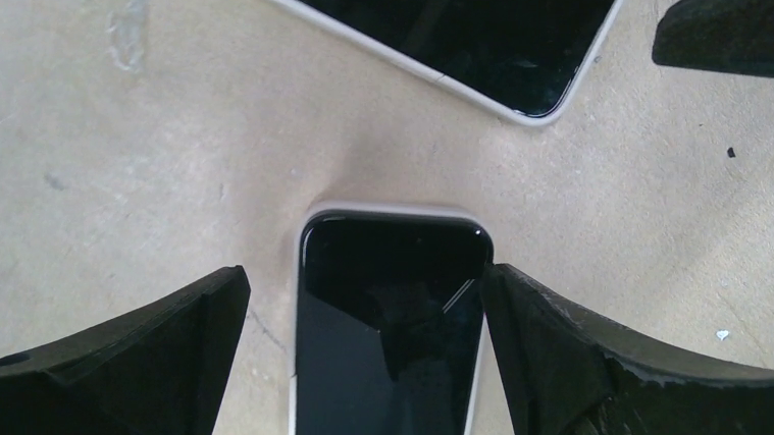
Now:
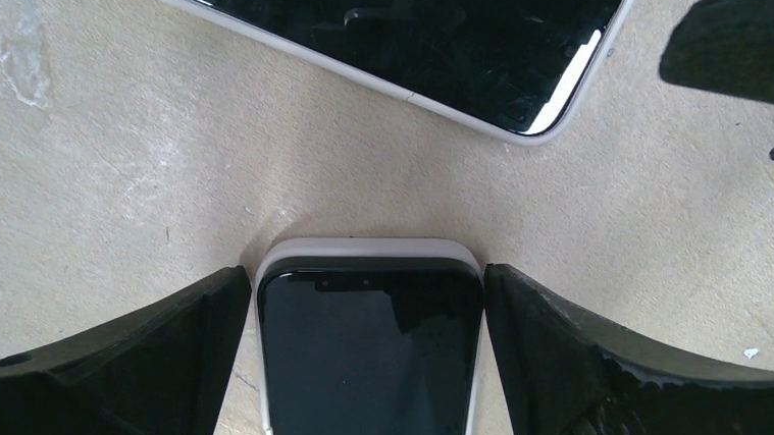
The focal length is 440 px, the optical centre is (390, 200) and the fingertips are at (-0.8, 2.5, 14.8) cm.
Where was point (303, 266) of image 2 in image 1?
[341, 215]
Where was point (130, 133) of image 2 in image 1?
[203, 99]
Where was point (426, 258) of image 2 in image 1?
[444, 217]
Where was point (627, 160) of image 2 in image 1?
[612, 149]
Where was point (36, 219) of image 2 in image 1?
[109, 169]
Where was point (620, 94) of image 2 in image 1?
[606, 93]
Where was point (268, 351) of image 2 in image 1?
[301, 314]
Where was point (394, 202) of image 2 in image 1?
[418, 173]
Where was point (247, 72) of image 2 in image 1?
[306, 55]
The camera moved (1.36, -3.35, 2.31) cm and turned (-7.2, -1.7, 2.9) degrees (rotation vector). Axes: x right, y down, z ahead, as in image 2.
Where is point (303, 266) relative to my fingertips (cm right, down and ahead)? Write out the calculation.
Match in image 1: (341, 215)
Lens distortion: small
Corrected for the turn = (341, 215) rotated by (7.2, 1.7, -2.9) degrees = (353, 162)
Disparity in y = 162 - 266 = -104 px
Pixels from centre = 162 - 200 = -38 px
Depth = (focal length · move down - pixels from centre · move ahead) / disparity = (440 · (-3.35) - (-38) · 2.31) / (-104) = (-1474 - (-87.78)) / (-104) = -1386.22 / (-104) = 13.3 cm
Right of the camera = (x - centre x) · depth / focal length = (303 - 390) · 13.3 / 440 = -2.6 cm
Down from the camera = (y - centre y) · depth / focal length = (266 - 200) · 13.3 / 440 = 2.0 cm
Offset = (right, down, depth) - fingertips = (-2.6, 2.0, 13.3) - (-0.8, 2.5, 14.8) = (-1.8, -0.5, -1.5) cm
If I closed now, would that point be between the fingertips? maybe
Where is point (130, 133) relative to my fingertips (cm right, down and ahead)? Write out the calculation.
Match in image 1: (203, 99)
Lens distortion: small
Corrected for the turn = (203, 99) rotated by (7.2, 1.7, -2.9) degrees = (205, 50)
Disparity in y = 50 - 133 = -83 px
Pixels from centre = 50 - 200 = -150 px
Depth = (focal length · move down - pixels from centre · move ahead) / disparity = (440 · (-3.35) - (-150) · 2.31) / (-83) = (-1474 - (-346.5)) / (-83) = -1127.5 / (-83) = 13.6 cm
Right of the camera = (x - centre x) · depth / focal length = (130 - 390) · 13.6 / 440 = -8.0 cm
Down from the camera = (y - centre y) · depth / focal length = (133 - 200) · 13.6 / 440 = -2.1 cm
Offset = (right, down, depth) - fingertips = (-8.0, -2.1, 13.6) - (-0.8, 2.5, 14.8) = (-7.2, -4.6, -1.2) cm
If I closed now, would that point be between the fingertips? no
